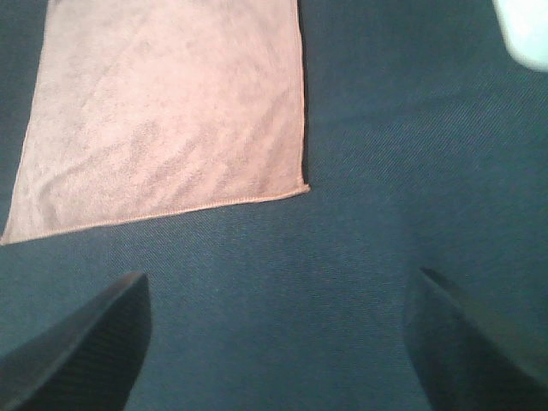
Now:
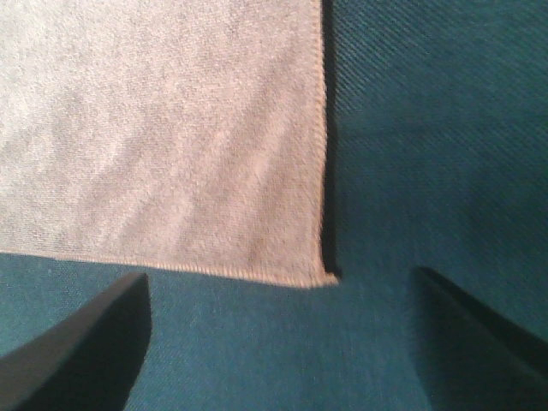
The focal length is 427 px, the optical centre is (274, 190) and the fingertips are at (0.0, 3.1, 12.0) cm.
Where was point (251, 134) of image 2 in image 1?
[265, 127]
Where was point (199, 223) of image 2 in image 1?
[229, 176]
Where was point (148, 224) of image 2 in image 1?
[193, 185]
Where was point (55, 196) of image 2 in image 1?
[123, 182]
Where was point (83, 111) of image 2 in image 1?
[157, 131]
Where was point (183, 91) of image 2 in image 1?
[226, 113]
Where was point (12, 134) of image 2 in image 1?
[96, 150]
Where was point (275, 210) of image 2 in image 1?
[276, 161]
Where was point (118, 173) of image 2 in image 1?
[177, 160]
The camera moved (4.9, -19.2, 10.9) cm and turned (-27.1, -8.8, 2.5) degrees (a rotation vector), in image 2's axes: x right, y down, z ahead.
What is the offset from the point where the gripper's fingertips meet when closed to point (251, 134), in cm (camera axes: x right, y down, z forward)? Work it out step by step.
Same point in image 1: (265, 127)
Lens distortion: small
Corrected for the turn = (265, 127) rotated by (27.1, 8.8, -2.5) degrees = (329, -118)
Shift in y = -118 - 134 = -252 px
Pixels from centre = -118 - 190 = -308 px
Depth = (focal length · move down - pixels from centre · move ahead) / shift = (427 · (-19.2) - (-308) · 10.9) / (-252) = (-8198.4 - (-3357.2)) / (-252) = -4841.2 / (-252) = 19.2 cm
Right of the camera = (x - centre x) · depth / focal length = (251 - 274) · 19.2 / 427 = -1.0 cm
Down from the camera = (y - centre y) · depth / focal length = (134 - 190) · 19.2 / 427 = -2.5 cm
Offset = (right, down, depth) - fingertips = (-1.0, -2.5, 19.2) - (0.0, 3.1, 12.0) = (-1.0, -5.6, 7.2) cm
Is that point where the fingertips would close? no
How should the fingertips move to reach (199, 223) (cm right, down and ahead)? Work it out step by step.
Same point in image 1: (229, 176)
Lens distortion: small
Corrected for the turn = (229, 176) rotated by (27.1, 8.8, -2.5) degrees = (289, -45)
Shift in y = -45 - 223 = -268 px
Pixels from centre = -45 - 190 = -235 px
Depth = (focal length · move down - pixels from centre · move ahead) / shift = (427 · (-19.2) - (-235) · 10.9) / (-268) = (-8198.4 - (-2561.5)) / (-268) = -5636.9 / (-268) = 21.0 cm
Right of the camera = (x - centre x) · depth / focal length = (199 - 274) · 21.0 / 427 = -3.7 cm
Down from the camera = (y - centre y) · depth / focal length = (223 - 190) · 21.0 / 427 = 1.6 cm
Offset = (right, down, depth) - fingertips = (-3.7, 1.6, 21.0) - (0.0, 3.1, 12.0) = (-3.7, -1.5, 9.0) cm
Is that point where the fingertips would close? no
